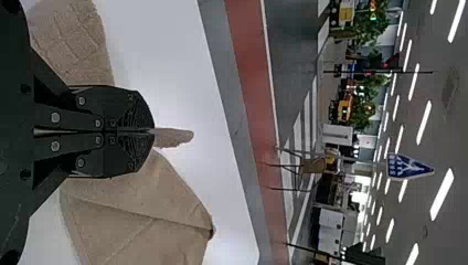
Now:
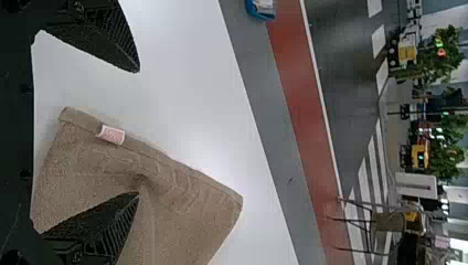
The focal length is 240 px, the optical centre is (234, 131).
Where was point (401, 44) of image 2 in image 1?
[342, 4]
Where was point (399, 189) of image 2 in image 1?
[324, 138]
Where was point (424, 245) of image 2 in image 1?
[336, 182]
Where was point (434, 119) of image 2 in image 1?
[359, 78]
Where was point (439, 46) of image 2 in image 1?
[372, 11]
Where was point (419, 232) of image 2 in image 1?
[335, 172]
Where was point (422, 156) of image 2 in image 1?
[345, 110]
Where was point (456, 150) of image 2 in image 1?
[371, 106]
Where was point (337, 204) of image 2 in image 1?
[274, 153]
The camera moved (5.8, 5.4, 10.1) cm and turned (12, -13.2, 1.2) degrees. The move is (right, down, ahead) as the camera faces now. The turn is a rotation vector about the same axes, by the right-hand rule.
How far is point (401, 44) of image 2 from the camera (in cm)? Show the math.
Match in image 1: (342, 4)
Lens distortion: small
With the camera's turn undone = (342, 4) rotated by (-12, 13.2, -1.2) degrees = (401, 48)
Shift in y = 48 - 44 = 4 px, too small to triangulate
Depth ≈ 710.1 cm
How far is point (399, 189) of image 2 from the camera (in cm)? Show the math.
Match in image 1: (324, 138)
Lens distortion: small
With the camera's turn undone = (324, 138) rotated by (-12, 13.2, -1.2) degrees = (399, 191)
Shift in y = 191 - 189 = 2 px, too small to triangulate
Depth ≈ 664.9 cm
